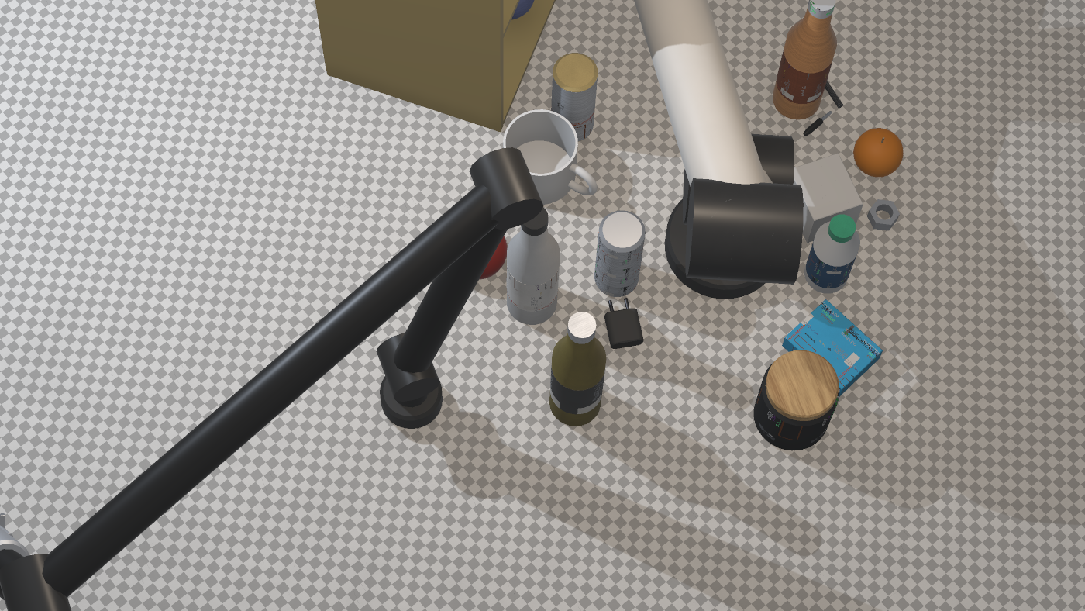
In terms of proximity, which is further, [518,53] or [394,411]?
[518,53]

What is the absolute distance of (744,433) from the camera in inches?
94.68

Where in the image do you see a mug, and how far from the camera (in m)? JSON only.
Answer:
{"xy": [549, 153], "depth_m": 2.540}

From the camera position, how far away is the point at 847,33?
2620mm

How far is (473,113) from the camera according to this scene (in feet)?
8.323

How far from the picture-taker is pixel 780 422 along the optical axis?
7.627 feet

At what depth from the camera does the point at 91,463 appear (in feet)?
7.797

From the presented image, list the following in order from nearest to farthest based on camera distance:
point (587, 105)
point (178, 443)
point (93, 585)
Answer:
point (178, 443) → point (93, 585) → point (587, 105)

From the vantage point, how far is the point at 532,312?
2.421 meters

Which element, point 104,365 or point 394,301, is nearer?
point 394,301

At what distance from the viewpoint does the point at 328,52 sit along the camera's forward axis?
252.7 centimetres

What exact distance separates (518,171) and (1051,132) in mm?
883

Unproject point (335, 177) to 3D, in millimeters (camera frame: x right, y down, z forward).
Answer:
(-251, -156, 2527)

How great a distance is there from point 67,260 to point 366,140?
386 millimetres

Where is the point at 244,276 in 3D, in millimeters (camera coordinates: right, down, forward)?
(-355, -35, 2472)

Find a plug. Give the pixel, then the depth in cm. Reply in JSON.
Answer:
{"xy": [816, 124], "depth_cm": 255.8}

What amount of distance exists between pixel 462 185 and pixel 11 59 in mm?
589

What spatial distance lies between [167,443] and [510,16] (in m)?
0.628

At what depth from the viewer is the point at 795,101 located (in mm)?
2530
